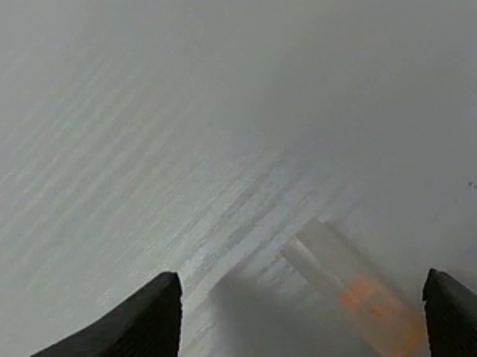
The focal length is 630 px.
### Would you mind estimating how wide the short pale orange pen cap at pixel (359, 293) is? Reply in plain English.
Close to 1.3 cm.

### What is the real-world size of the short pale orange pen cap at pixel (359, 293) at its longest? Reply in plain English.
I make the short pale orange pen cap at pixel (359, 293) about 4.1 cm.

